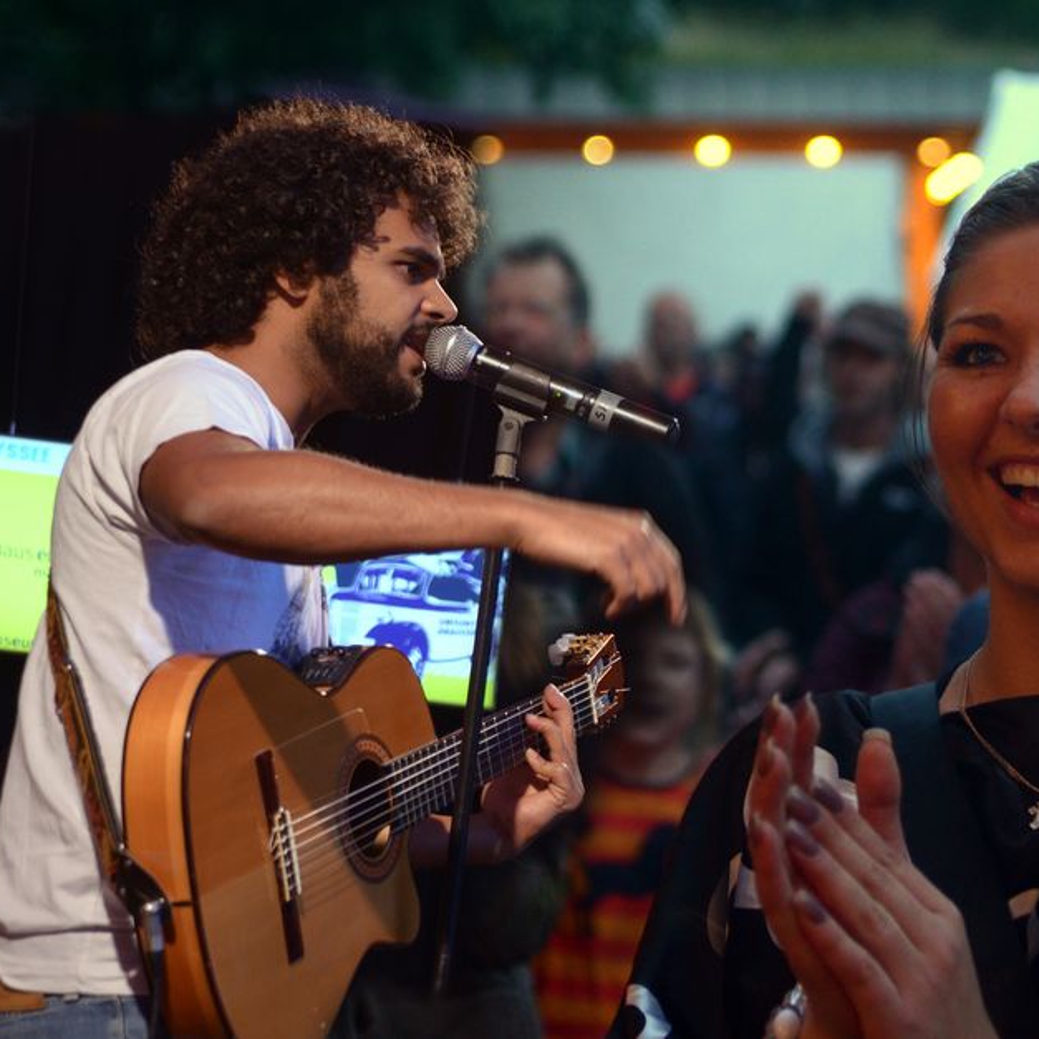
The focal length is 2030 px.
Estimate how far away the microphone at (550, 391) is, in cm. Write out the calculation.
Edges: (430, 332), (672, 440)
Real span across the view ≈ 35.4 cm
Apparent span = √((672 − 430)² + (440 − 332)²) = 265 px
Depth = focal length × real span / apparent span = 2030 × 35.4 / 265 = 271.2 cm
